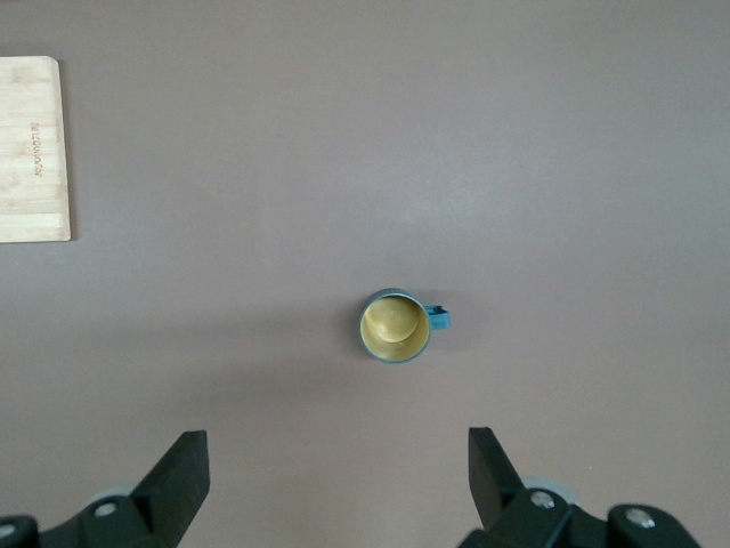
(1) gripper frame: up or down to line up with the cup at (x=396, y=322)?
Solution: Down.
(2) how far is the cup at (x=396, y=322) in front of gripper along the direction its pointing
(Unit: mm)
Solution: 427 millimetres.
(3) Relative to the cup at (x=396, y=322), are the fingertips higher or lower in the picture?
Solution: Lower.
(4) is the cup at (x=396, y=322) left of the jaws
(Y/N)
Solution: N.
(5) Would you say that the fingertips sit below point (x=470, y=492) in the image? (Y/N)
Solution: N.
